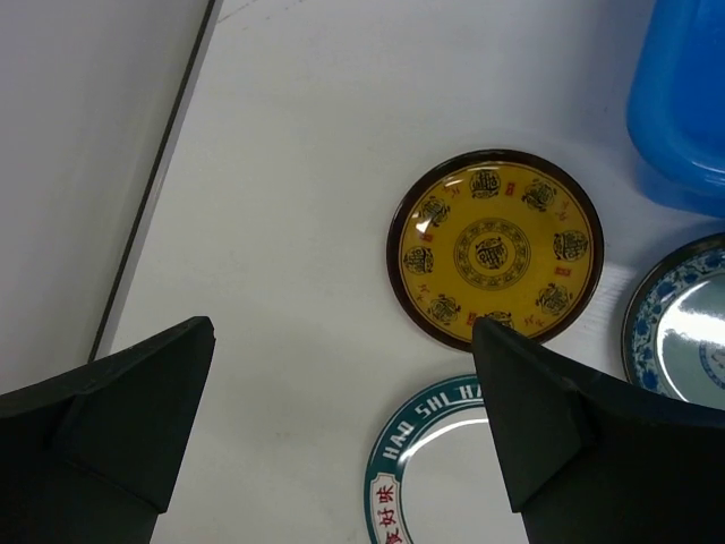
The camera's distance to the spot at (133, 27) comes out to 17.6 inches.
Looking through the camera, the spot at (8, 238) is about 15.5 inches away.
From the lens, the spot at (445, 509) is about 12.5 inches away.
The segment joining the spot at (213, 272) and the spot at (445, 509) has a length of 10.8 inches.
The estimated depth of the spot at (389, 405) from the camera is 13.4 inches.
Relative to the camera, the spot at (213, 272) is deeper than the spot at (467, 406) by 3.2 inches.
